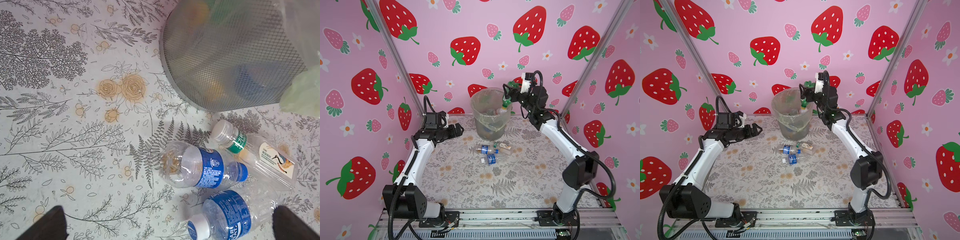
Q1. How far is the bin at (238, 28) displaced sideways from the gripper fingers?
A1. 0.072 m right

Q2. Measured only along the gripper's pointing direction, how far away from the fingertips is the bin at (238, 28)?
A2. 0.166 m

